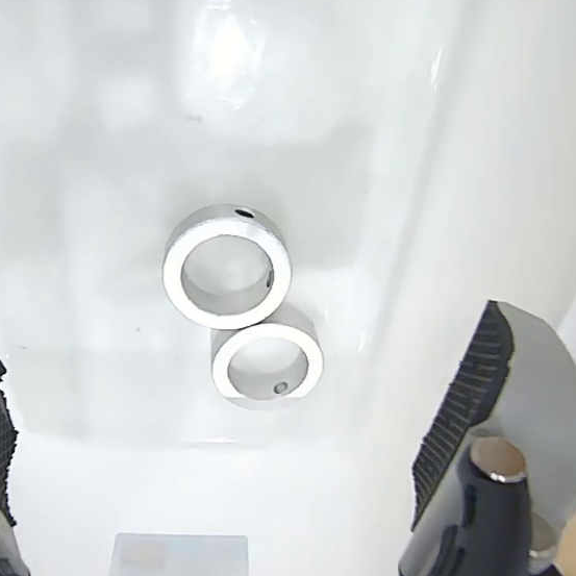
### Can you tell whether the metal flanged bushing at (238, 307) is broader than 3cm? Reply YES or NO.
YES

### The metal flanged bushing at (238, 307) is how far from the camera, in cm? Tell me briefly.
The camera sees the metal flanged bushing at (238, 307) at a depth of 21.0cm.

